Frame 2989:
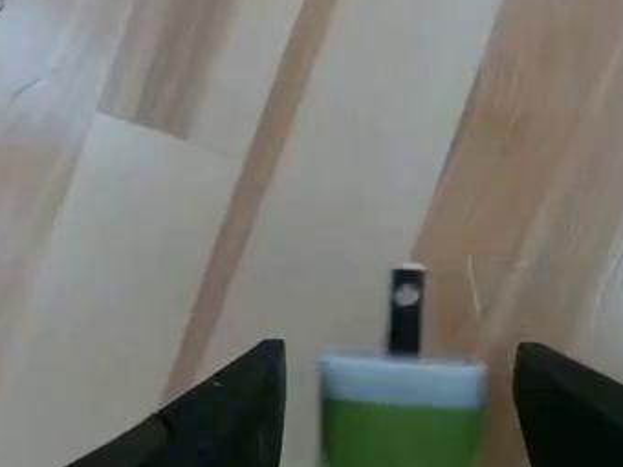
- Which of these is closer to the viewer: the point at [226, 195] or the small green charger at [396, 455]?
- The small green charger at [396, 455].
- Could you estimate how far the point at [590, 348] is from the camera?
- 114 mm.
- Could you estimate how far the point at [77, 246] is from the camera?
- 151 mm.
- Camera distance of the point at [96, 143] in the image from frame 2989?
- 153 mm.
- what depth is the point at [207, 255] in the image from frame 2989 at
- 140 mm.
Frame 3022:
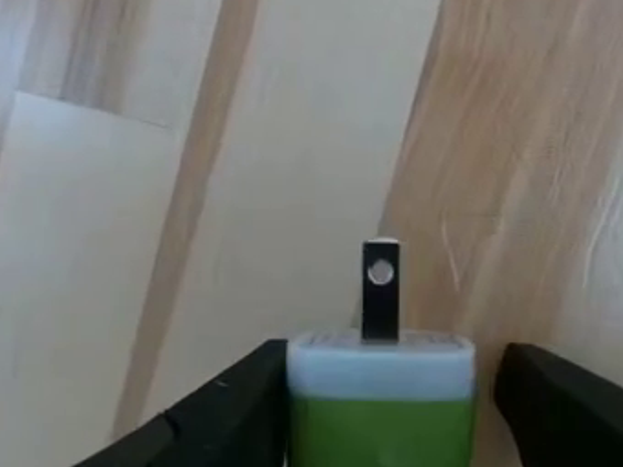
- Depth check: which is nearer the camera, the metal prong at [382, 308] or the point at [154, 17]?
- The metal prong at [382, 308].
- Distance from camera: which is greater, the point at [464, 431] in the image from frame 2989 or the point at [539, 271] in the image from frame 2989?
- The point at [539, 271] in the image from frame 2989.
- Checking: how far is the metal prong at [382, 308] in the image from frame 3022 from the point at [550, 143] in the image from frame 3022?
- 38 mm.
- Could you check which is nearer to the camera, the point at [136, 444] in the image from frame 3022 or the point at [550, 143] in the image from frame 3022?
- The point at [136, 444] in the image from frame 3022.
